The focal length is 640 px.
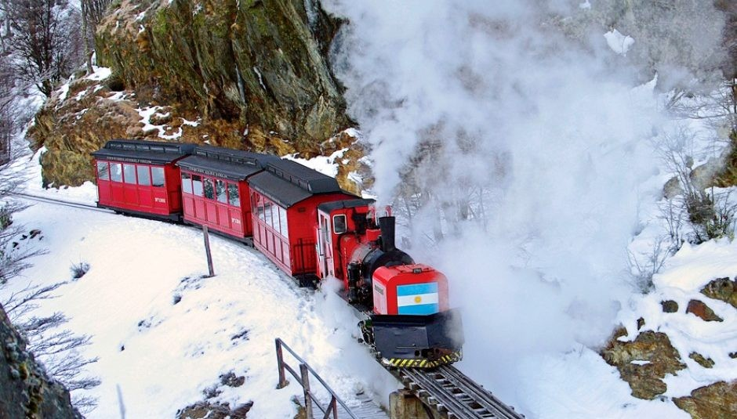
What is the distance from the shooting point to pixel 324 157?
23484 mm

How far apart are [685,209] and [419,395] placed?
7272 mm

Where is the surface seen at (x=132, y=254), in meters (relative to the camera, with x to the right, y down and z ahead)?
(-7.03, 1.33, 19.09)

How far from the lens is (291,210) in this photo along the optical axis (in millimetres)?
13797

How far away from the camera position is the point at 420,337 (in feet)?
32.1

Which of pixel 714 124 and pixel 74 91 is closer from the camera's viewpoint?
pixel 714 124

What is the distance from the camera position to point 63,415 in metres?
3.29

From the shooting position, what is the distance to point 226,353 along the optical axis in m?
12.3

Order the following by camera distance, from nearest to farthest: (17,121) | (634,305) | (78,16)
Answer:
(634,305) < (17,121) < (78,16)

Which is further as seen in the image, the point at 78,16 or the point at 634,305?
the point at 78,16

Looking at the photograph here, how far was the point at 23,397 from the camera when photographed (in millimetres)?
3008

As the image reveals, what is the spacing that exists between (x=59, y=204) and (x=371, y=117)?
17.4m

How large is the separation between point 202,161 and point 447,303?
11.8 m

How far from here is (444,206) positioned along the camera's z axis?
1625 cm

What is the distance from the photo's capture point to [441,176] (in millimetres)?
15539

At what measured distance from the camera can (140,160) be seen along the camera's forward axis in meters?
22.0

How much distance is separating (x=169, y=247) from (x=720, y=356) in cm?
1422

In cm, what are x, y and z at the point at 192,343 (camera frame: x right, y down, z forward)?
(-359, 273, 1305)

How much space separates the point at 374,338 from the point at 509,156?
729cm

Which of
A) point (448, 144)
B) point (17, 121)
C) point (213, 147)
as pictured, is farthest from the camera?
point (213, 147)

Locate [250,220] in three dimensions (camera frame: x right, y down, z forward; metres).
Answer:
(-3.23, 0.30, 17.52)

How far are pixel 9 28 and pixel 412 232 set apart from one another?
145 ft
